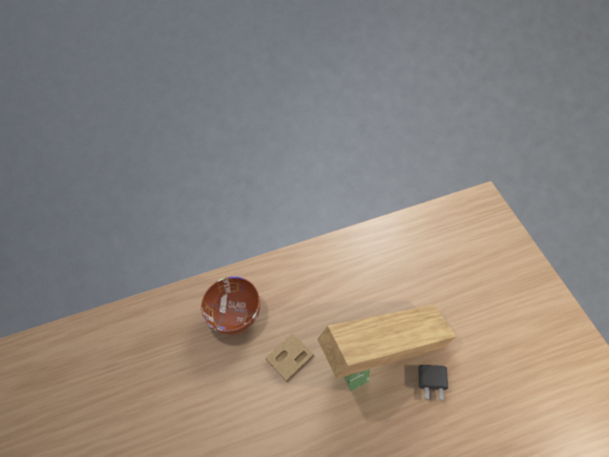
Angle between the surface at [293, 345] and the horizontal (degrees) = 0
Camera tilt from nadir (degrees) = 34
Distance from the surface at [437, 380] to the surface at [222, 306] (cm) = 39.3
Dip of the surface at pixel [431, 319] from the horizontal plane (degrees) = 31
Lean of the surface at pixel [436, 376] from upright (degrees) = 90
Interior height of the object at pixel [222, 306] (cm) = 5.1
